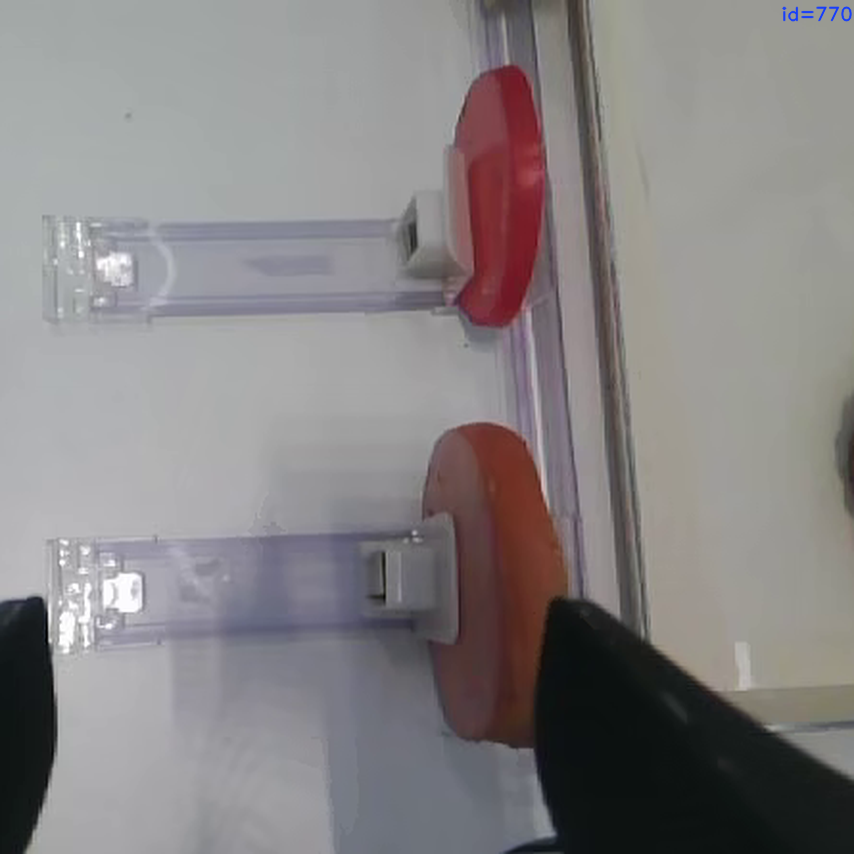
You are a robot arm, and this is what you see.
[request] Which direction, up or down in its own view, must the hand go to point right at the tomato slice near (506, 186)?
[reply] up
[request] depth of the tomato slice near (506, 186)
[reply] approximately 28.2 cm
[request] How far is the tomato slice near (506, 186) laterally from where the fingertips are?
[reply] 6.5 cm to the right
